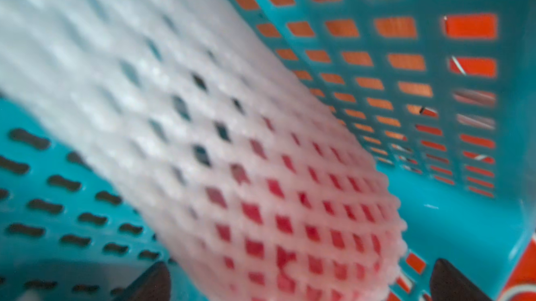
Operator: How far apart sideways are the gripper tips and the blue basket seen at (29, 224), and in what direction?
A: left: 9.1 cm
B: right: 9.1 cm
Robot: A
Operator: Need depth of the blue basket seen at (29, 224) from the camera.
A: 18.2 cm
B: 9.0 cm
Robot: B
Operator: Give the up/down error between the gripper's forward axis and the blue basket seen at (29, 224), measured in the wrist camera view. [cm]
Robot: Up: 1.9 cm
